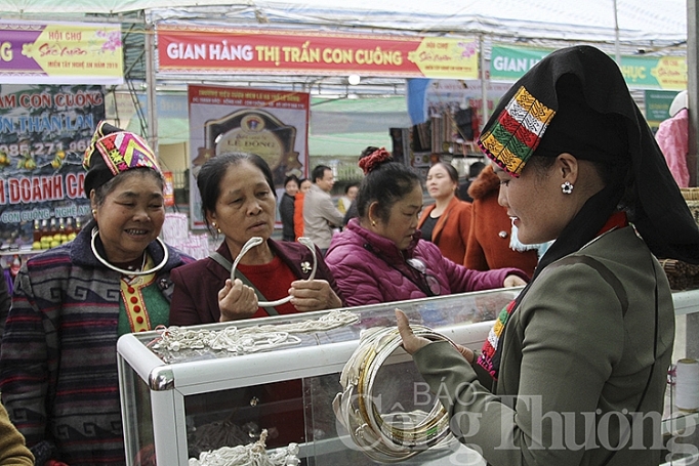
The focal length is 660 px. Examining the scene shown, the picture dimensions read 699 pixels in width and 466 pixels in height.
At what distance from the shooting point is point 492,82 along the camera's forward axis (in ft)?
22.2

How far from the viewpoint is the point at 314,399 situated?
1.43 metres

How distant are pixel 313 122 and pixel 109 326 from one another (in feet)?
24.5

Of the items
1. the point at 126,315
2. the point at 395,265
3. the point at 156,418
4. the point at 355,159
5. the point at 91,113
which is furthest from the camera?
the point at 355,159

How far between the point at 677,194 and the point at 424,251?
157cm

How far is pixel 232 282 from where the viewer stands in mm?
1732

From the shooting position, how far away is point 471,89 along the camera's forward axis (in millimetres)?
7086

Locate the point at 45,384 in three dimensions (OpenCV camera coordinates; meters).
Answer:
(-0.89, 0.45, 1.94)

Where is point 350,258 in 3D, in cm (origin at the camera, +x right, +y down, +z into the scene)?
(0, 9, 240)

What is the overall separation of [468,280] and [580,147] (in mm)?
1588

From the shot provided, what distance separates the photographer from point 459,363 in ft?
3.78

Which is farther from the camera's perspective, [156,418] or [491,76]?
[491,76]

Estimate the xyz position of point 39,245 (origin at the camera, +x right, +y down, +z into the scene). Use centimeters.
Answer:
(-219, 9, 466)

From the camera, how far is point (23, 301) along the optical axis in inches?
75.6

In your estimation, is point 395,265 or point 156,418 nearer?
point 156,418

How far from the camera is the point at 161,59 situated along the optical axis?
4742 mm

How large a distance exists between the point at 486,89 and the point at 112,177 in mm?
5055

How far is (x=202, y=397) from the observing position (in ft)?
4.37

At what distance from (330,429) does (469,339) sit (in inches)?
15.1

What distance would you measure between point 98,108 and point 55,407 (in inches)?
127

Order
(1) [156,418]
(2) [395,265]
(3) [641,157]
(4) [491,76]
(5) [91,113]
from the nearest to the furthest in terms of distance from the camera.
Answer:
1. (3) [641,157]
2. (1) [156,418]
3. (2) [395,265]
4. (5) [91,113]
5. (4) [491,76]

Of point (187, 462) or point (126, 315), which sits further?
point (126, 315)

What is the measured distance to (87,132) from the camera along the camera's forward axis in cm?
475
